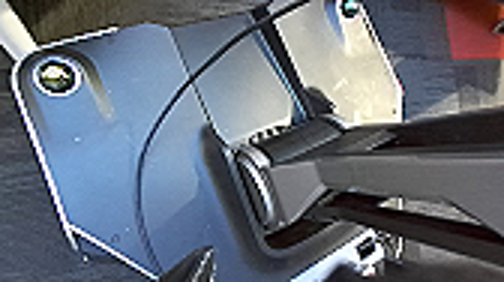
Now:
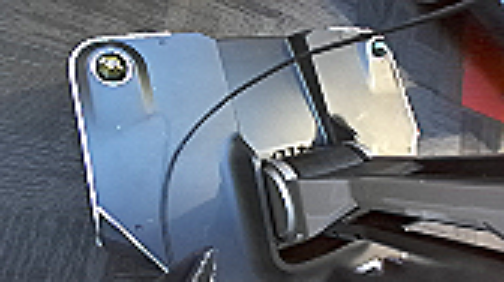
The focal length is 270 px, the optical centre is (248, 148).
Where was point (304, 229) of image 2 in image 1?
[283, 216]
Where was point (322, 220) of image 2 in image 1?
[298, 206]
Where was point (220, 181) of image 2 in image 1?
[198, 179]
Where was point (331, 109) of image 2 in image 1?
[305, 82]
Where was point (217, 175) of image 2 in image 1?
[193, 173]
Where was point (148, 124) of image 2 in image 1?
[108, 130]
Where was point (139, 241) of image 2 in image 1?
[120, 253]
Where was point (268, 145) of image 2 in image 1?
[242, 131]
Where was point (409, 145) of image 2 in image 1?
[394, 107]
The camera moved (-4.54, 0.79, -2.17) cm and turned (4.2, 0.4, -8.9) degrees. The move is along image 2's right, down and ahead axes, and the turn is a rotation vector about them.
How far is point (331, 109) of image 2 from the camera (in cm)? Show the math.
Same point in image 1: (305, 82)
Lens distortion: small
Without the rotation = (305, 82) rotated by (-4.2, -0.4, 8.9) degrees = (310, 112)
Shift in x = 310 - 331 = -21 px
Pixels from centre = 310 - 248 = 62 px
Depth = (focal length * move right - pixels from centre * move ahead) / shift = (270 * (-4.54) - 62 * (-2.17)) / (-21) = (-1225.8 - (-134.54)) / (-21) = -1091.26 / (-21) = 52.0 cm
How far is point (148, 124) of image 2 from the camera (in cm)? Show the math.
Same point in image 1: (108, 130)
Lens distortion: small
Without the rotation = (108, 130) rotated by (-4.2, -0.4, 8.9) degrees = (109, 128)
Shift in x = 109 - 148 = -39 px
Pixels from centre = 109 - 248 = -139 px
Depth = (focal length * move right - pixels from centre * move ahead) / shift = (270 * (-4.54) - (-139) * (-2.17)) / (-39) = (-1225.8 - 301.63) / (-39) = -1527.43 / (-39) = 39.2 cm
